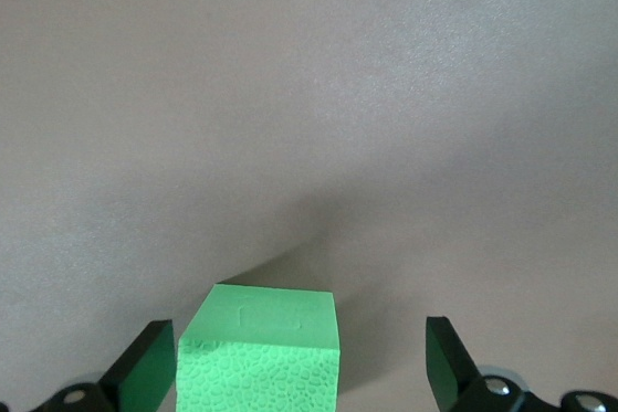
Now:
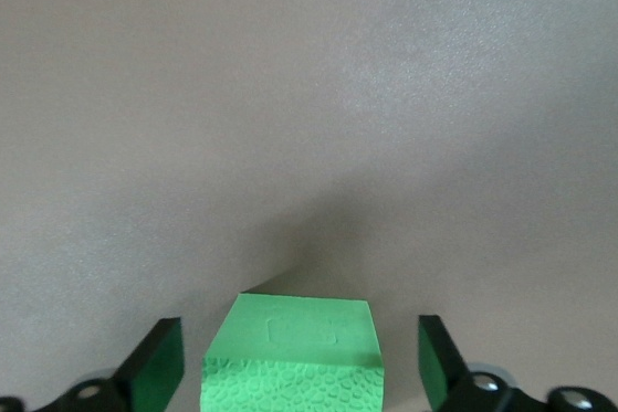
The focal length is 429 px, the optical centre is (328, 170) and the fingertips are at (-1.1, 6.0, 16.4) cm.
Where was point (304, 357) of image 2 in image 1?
[269, 340]
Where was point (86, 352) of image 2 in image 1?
[70, 337]
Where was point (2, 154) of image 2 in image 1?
out of view
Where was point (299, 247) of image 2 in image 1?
[271, 243]
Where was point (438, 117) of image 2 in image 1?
[401, 126]
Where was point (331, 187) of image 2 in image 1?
[301, 187]
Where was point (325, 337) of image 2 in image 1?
[291, 323]
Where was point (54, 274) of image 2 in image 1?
[41, 264]
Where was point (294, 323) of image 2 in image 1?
[263, 310]
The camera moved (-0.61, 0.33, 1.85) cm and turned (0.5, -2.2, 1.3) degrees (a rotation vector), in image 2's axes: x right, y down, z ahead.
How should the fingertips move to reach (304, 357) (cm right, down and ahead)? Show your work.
Match in image 1: (269, 340)
Lens distortion: small, but there's too little parallax to triangulate reliably
Depth by eye: about 14.1 cm
Right of the camera = (x - centre x) * depth / focal length = (304 - 328) * 14.1 / 429 = -0.8 cm
Down from the camera = (y - centre y) * depth / focal length = (357 - 170) * 14.1 / 429 = 6.1 cm
Offset = (right, down, depth) - fingertips = (-0.8, 6.1, 14.1) - (-1.1, 6.0, 16.4) = (0.3, 0.1, -2.3) cm
Between the fingers? yes
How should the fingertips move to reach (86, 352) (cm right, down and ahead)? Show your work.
Match in image 1: (70, 337)
Lens distortion: small
Corrected for the turn = (70, 337) rotated by (-0.5, 2.2, -1.3) degrees = (95, 343)
Disparity in x = 95 - 86 = 9 px, too small to triangulate
Depth by eye: about 19.9 cm
Right of the camera: about -11.4 cm
Down from the camera: about 8.6 cm
Offset = (right, down, depth) - fingertips = (-11.4, 8.6, 19.9) - (-1.1, 6.0, 16.4) = (-10.3, 2.6, 3.5) cm
Between the fingers? no
